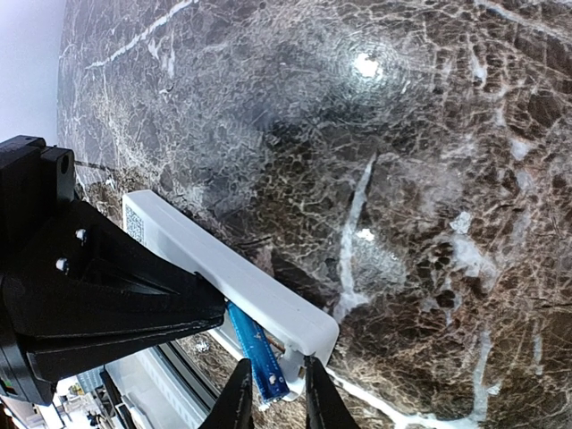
How much distance separates the camera from point x=415, y=31?
Options: 4 cm | 7 cm
Answer: 7 cm
So how far is point x=231, y=147 from point x=423, y=37?
Options: 4 cm | 9 cm
Answer: 9 cm
Give me the range from the camera to point x=477, y=125.
Options: 2 cm | 6 cm | 3 cm
Answer: 6 cm
Estimate how far from the lens point x=231, y=147 is.
Options: 13 cm | 6 cm | 19 cm | 8 cm
Answer: 13 cm
camera to point x=93, y=252 distance pls
Options: 8 cm | 11 cm
Answer: 11 cm
quick q: point x=76, y=320 farther from cam than point x=138, y=12?
Options: No | Yes
Answer: No
